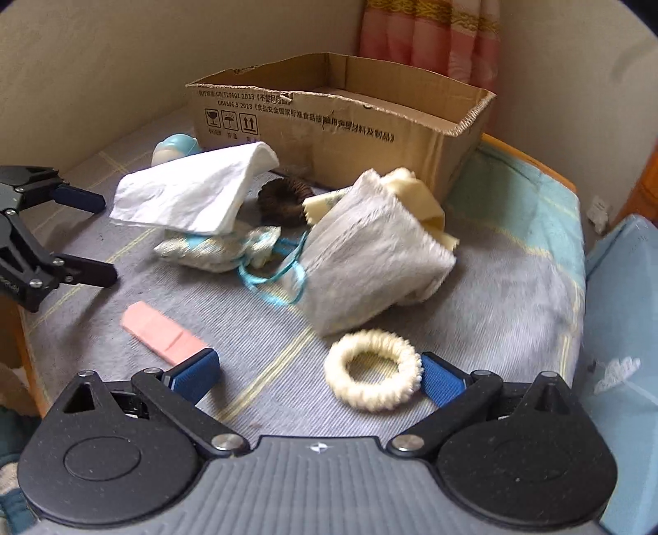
Query: Nearer to camera: the spot at pixel [112, 67], or the pink strip seen at [163, 331]?
Options: the pink strip seen at [163, 331] | the spot at pixel [112, 67]
Result: the pink strip seen at [163, 331]
Query: Find the depth of the grey fabric bag seen at [370, 264].
Options: 14 cm | 28 cm | 4 cm | 7 cm
Result: 14 cm
Query: what depth is the grey checked mat seen at [514, 296] at
Options: 18 cm | 38 cm
Result: 18 cm
Query: the depth at the spot at pixel [550, 337]?
Options: 9 cm | 3 cm | 5 cm | 15 cm
Result: 15 cm
